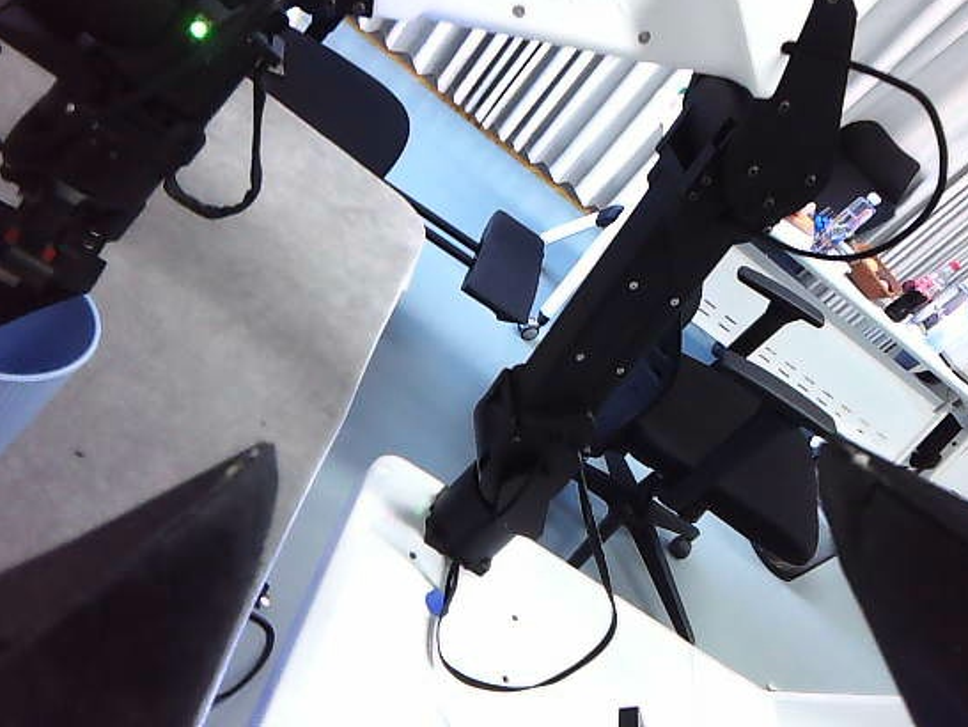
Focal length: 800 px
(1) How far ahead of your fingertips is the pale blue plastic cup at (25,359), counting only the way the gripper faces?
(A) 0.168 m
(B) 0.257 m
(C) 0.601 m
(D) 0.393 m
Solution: (B) 0.257 m
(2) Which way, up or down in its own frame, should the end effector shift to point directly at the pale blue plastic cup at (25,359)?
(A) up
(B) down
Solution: (B) down
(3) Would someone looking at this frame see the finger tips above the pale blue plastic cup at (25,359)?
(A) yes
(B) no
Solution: (B) no
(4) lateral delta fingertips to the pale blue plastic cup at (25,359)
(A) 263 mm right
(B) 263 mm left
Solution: (B) 263 mm left
